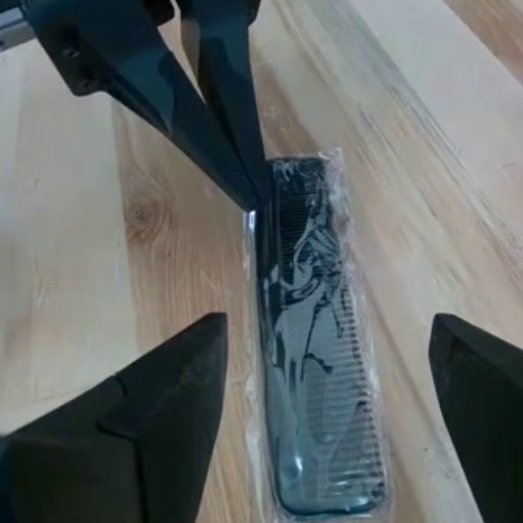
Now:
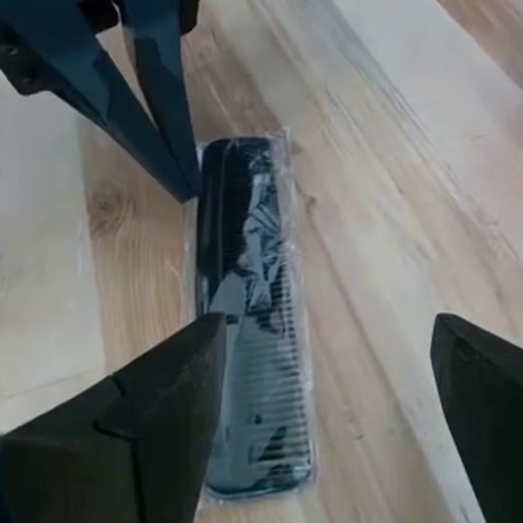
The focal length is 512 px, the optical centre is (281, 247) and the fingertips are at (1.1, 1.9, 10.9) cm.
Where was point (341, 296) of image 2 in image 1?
[380, 316]
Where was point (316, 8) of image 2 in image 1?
[349, 29]
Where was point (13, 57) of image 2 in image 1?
[74, 59]
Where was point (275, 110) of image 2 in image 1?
[310, 130]
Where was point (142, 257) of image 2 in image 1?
[177, 268]
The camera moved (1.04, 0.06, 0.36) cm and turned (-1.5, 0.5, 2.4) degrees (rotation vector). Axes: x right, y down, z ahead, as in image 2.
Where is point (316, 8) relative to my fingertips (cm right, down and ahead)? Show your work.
Match in image 1: (349, 29)
Lens distortion: small
Without the rotation = (349, 29) rotated by (1.5, -0.5, -2.4) degrees = (336, 11)
Disparity in x = 336 - 316 = 20 px
Pixels from centre = 336 - 281 = 55 px
Depth = (focal length * move right - pixels from centre * move ahead) / disparity = (512 * 1.04 - 55 * 0.36) / 20 = (532.48 - 19.8) / 20 = 512.68 / 20 = 25.6 cm
Right of the camera = (x - centre x) * depth / focal length = (316 - 281) * 25.6 / 512 = 1.8 cm
Down from the camera = (y - centre y) * depth / focal length = (8 - 247) * 25.6 / 512 = -12.0 cm
From the fingertips = (right, down, depth) - fingertips = (1.8, -12.0, 25.6) - (1.1, 1.9, 10.9) = (0.7, -13.9, 14.7) cm
Is that point where the fingertips would close? no
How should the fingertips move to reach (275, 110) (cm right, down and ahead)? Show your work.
Match in image 1: (310, 130)
Lens distortion: small
Without the rotation = (310, 130) rotated by (1.5, -0.5, -2.4) degrees = (300, 115)
Disparity in x = 300 - 275 = 25 px
Pixels from centre = 300 - 281 = 19 px
Depth = (focal length * move right - pixels from centre * move ahead) / disparity = (512 * 1.04 - 19 * 0.36) / 25 = (532.48 - 6.84) / 25 = 525.64 / 25 = 21.0 cm
Right of the camera = (x - centre x) * depth / focal length = (275 - 281) * 21.0 / 512 = -0.2 cm
Down from the camera = (y - centre y) * depth / focal length = (110 - 247) * 21.0 / 512 = -5.6 cm
From the fingertips = (right, down, depth) - fingertips = (-0.2, -5.6, 21.0) - (1.1, 1.9, 10.9) = (-1.3, -7.5, 10.1) cm
Is that point where the fingertips would close? no
